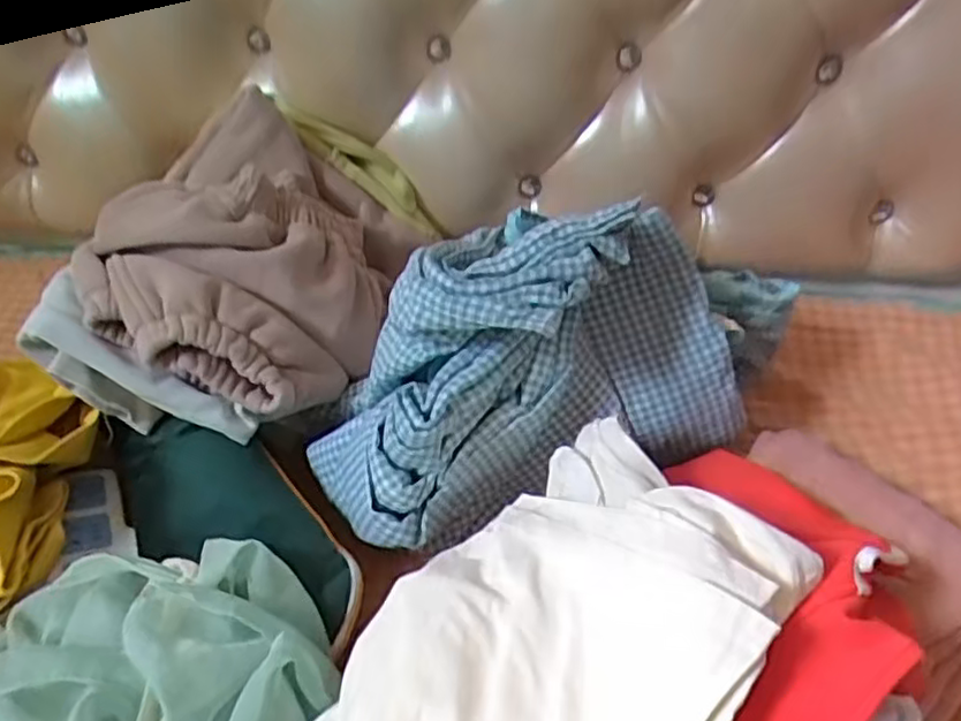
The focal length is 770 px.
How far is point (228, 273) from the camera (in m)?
0.553
